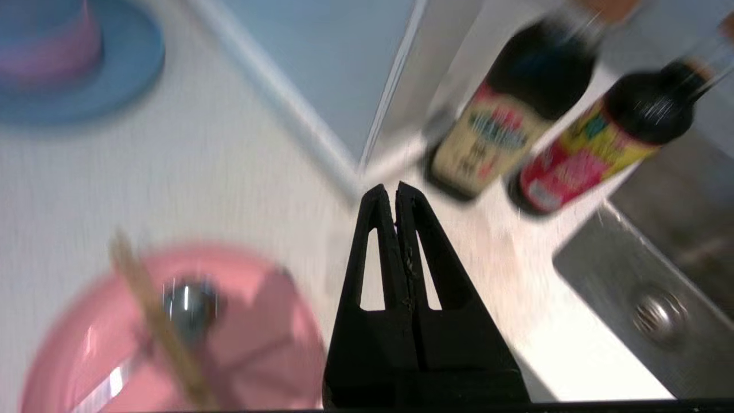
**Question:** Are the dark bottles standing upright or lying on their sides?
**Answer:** Standing upright

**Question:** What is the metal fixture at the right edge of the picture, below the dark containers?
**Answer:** A sink

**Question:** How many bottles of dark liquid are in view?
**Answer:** Two

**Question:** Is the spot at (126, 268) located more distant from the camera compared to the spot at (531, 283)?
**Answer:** No

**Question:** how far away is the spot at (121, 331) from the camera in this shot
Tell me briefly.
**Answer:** Its depth is about 30 centimetres.

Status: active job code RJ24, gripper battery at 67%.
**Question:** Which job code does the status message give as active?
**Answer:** The active job code is RJ24.

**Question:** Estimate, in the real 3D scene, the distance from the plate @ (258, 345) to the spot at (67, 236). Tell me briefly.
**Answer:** I get 20 centimetres.

